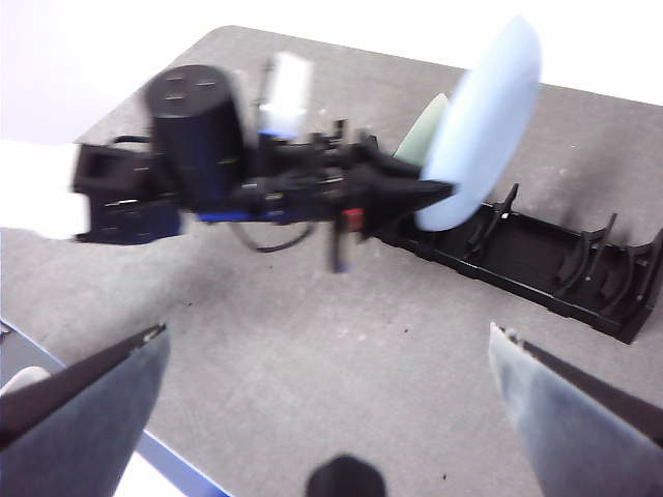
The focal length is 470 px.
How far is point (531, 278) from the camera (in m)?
0.580
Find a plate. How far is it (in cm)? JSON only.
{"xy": [482, 129], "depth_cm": 36.8}
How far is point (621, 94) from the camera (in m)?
0.738
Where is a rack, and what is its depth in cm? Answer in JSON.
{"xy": [539, 259], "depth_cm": 59.3}
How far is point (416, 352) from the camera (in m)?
0.550
